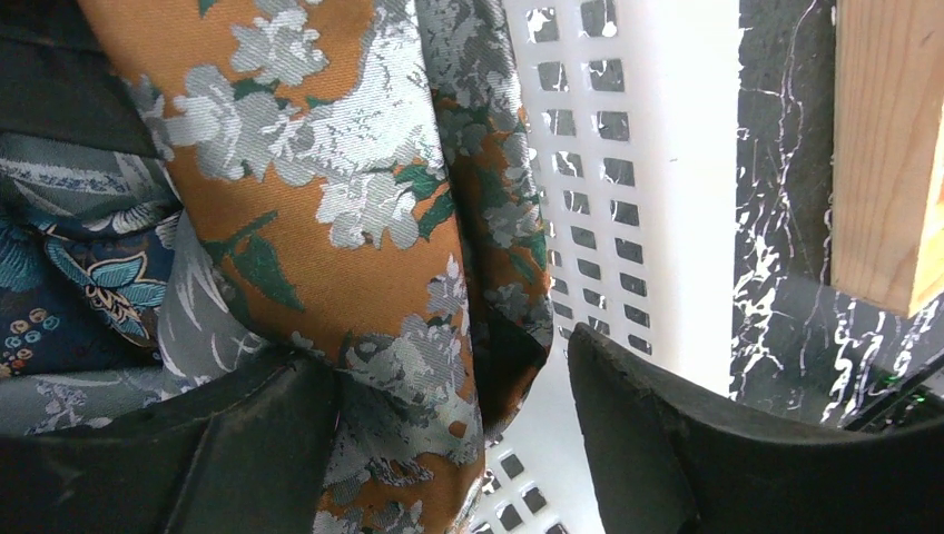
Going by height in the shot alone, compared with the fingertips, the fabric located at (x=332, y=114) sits higher.
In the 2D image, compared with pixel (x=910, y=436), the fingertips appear higher.
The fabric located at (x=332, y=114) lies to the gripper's left.
